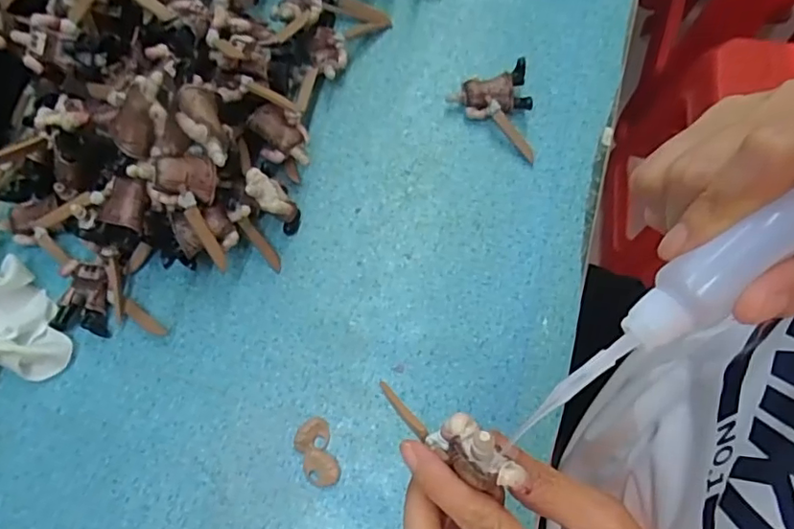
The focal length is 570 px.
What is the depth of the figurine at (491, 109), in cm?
42.5
